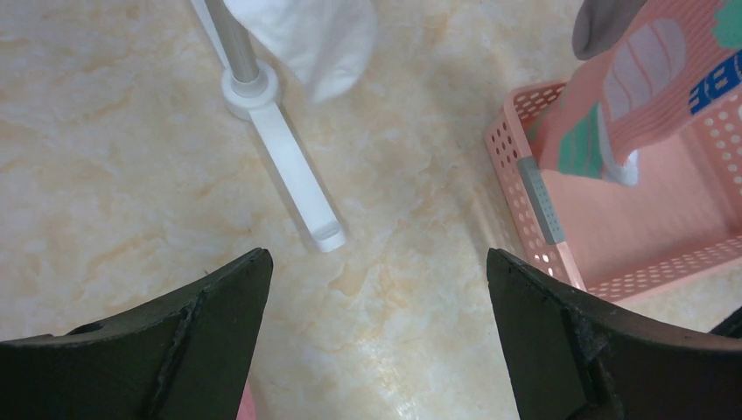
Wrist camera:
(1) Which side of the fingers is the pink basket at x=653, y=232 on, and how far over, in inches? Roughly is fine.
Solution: Should be 12 in to the right.
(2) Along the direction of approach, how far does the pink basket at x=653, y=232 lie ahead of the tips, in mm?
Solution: 171 mm ahead.
